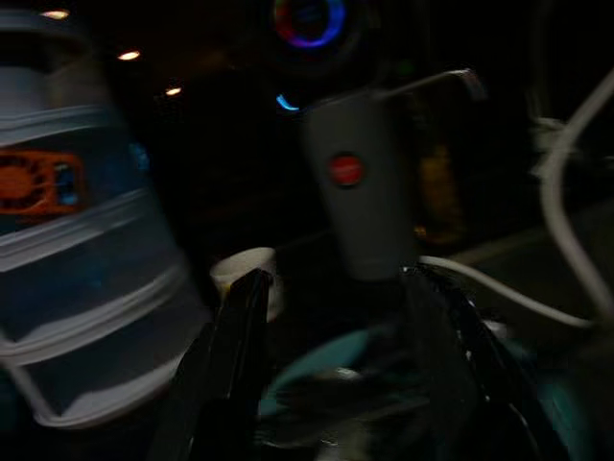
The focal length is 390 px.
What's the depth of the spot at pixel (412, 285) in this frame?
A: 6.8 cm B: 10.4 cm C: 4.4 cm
B
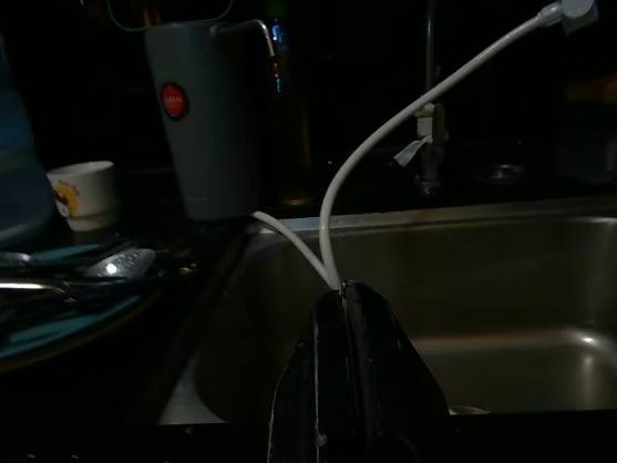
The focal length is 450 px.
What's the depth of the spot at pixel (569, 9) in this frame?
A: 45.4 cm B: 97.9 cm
A
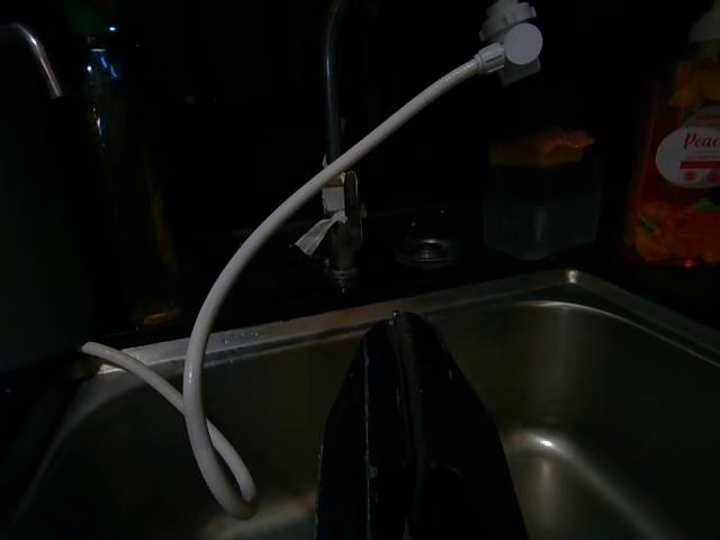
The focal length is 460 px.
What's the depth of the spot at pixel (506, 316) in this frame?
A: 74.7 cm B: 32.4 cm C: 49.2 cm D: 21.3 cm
C
